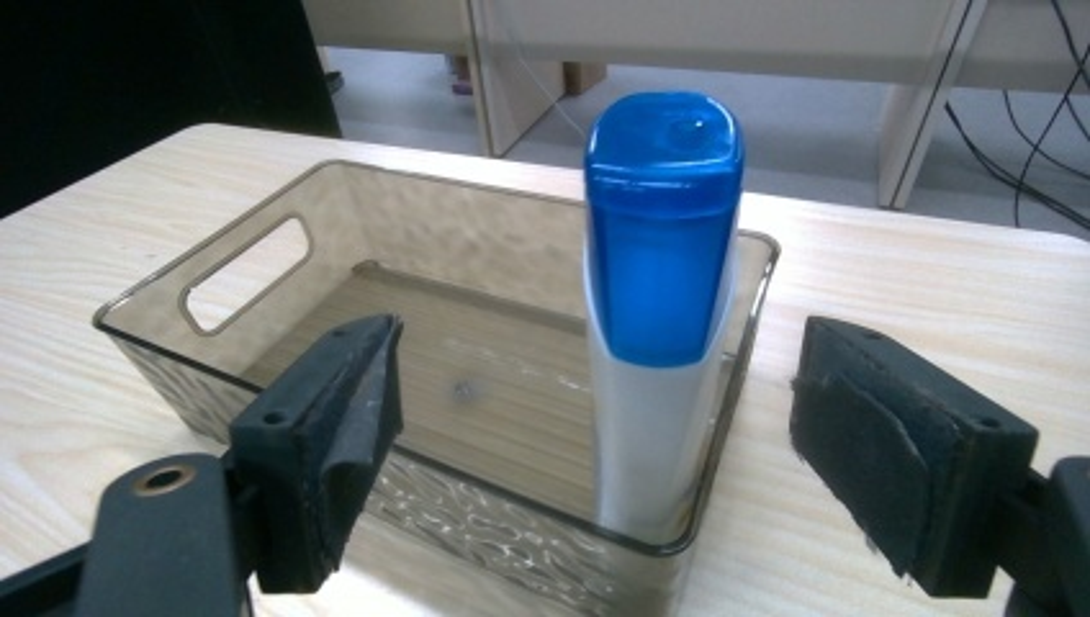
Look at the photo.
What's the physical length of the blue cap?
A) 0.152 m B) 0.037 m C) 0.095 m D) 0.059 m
D

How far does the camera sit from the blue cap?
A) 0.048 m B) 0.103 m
B

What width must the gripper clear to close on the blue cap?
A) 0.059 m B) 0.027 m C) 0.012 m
B

